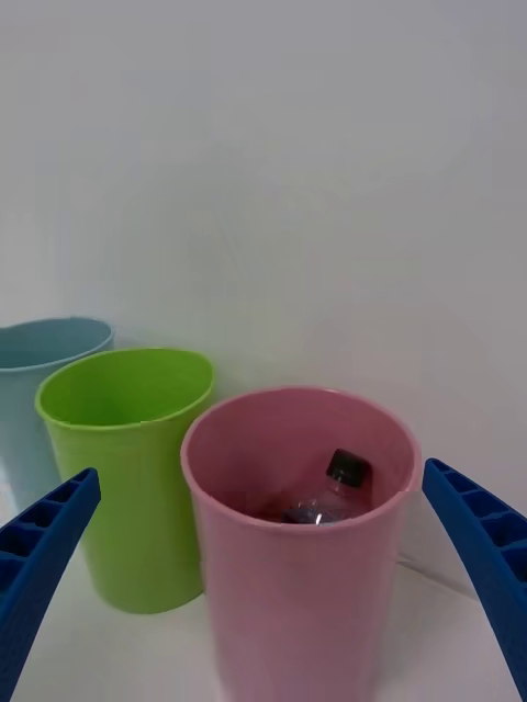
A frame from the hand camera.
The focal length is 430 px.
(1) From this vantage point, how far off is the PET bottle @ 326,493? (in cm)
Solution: 38.7
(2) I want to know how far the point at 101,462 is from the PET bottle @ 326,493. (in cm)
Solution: 19.5
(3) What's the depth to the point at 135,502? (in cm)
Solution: 36.6
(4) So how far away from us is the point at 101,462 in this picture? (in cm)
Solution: 34.0
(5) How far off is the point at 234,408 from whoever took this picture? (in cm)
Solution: 35.6
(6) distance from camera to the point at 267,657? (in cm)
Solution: 30.6
